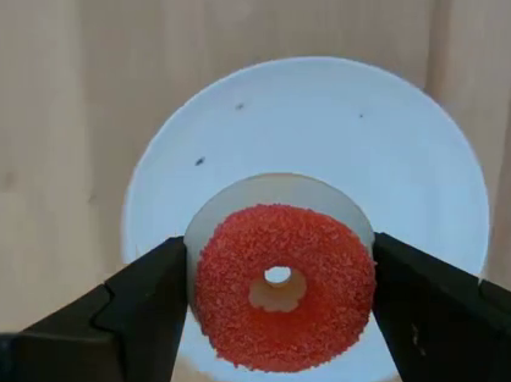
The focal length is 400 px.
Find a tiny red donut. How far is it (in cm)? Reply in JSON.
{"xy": [270, 236], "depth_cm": 8.3}
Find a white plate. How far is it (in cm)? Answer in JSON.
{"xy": [322, 117], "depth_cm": 21.1}
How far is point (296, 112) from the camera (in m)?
0.21
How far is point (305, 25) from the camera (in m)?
0.20
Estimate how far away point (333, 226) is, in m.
0.08
